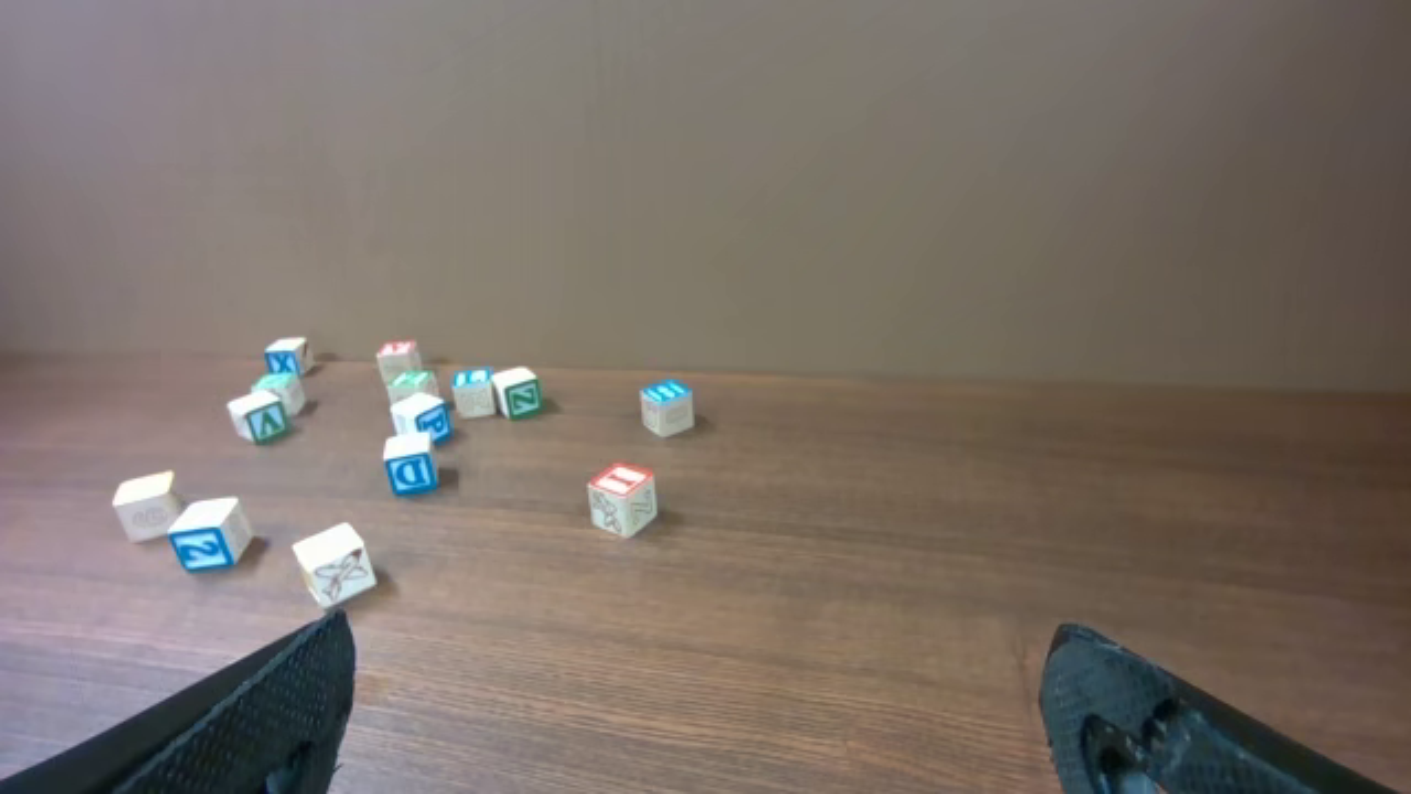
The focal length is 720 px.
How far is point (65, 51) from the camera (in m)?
0.64
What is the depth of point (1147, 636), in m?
0.33
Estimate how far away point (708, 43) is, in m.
0.53
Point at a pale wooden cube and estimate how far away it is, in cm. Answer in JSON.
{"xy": [336, 563], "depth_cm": 37.6}
